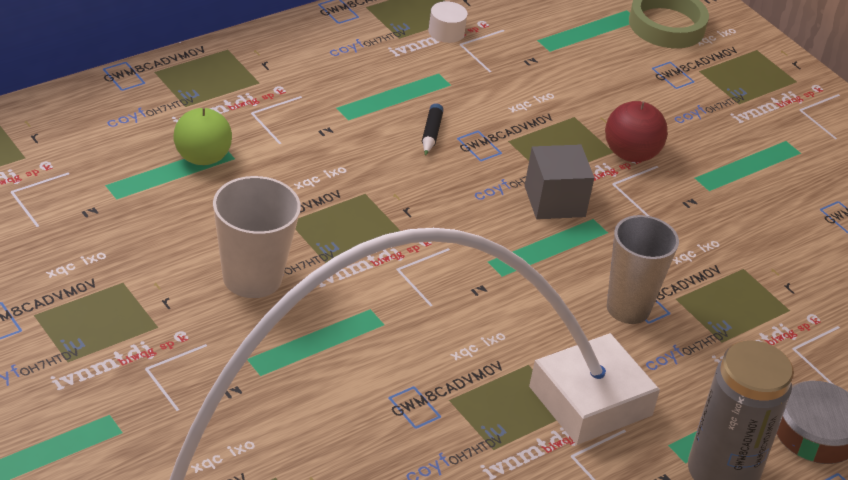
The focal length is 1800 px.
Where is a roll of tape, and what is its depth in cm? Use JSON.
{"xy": [669, 33], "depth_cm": 222.1}
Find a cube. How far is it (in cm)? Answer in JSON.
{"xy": [559, 181], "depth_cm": 193.3}
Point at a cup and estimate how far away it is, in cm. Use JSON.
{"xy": [255, 251], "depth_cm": 177.0}
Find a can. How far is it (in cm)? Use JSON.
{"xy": [816, 422], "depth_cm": 173.3}
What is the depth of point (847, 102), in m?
2.190
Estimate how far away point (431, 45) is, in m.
2.184
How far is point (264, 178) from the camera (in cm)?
181.2
